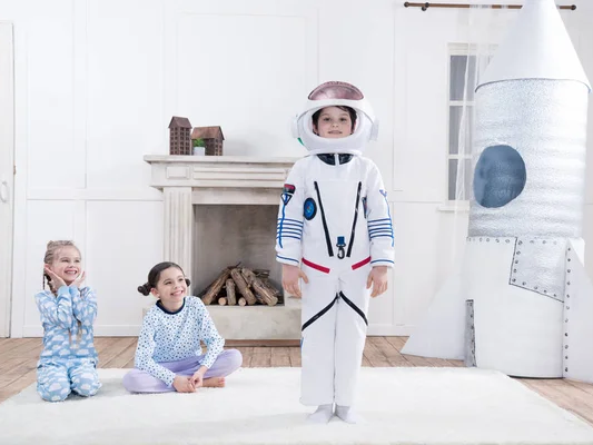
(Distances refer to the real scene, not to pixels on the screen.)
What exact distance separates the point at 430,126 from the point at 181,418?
9.86 ft

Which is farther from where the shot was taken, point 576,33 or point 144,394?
point 576,33

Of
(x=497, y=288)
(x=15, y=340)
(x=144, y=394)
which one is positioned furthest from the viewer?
(x=15, y=340)

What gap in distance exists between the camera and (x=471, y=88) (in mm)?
3846

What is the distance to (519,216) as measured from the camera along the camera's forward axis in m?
3.31

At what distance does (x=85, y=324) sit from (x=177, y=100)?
87.9 inches

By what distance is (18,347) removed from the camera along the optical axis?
164 inches

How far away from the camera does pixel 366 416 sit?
7.96ft

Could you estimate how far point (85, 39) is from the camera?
4631 mm

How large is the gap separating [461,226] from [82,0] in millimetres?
2935

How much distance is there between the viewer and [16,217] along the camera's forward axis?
15.1 ft

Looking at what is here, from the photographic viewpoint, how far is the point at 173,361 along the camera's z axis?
3017mm

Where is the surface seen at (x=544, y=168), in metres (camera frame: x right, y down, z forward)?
(1.21, -0.26, 3.27)

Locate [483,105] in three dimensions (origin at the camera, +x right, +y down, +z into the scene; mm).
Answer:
(964, -605, 3479)

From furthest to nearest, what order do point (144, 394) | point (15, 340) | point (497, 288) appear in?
point (15, 340) → point (497, 288) → point (144, 394)

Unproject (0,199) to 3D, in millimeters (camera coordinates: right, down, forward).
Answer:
(-1984, -153, 4596)

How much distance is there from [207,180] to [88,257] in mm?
1063

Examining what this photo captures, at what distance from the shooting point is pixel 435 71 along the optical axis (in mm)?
4718

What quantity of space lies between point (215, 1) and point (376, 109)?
134cm

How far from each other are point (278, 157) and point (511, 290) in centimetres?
171

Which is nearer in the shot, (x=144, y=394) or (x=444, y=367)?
(x=144, y=394)

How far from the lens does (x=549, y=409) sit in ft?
8.35

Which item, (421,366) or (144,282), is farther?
(144,282)
